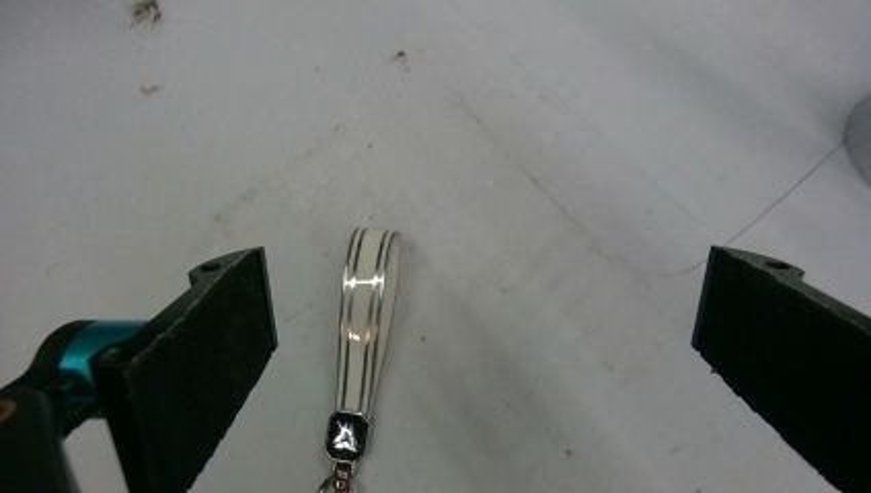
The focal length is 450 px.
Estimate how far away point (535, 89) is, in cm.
21.0
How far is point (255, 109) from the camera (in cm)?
22.6
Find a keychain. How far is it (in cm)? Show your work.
Position in the image: (370, 278)
Endpoints: (338, 359), (381, 364)
Apparent size = √((381 - 338)² + (364 - 359)²) = 43 px
True size ≈ 1.7 cm
Depth = focal length × true size / apparent size = 450 × 1.7 / 43 = 17.8 cm
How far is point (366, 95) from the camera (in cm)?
22.0
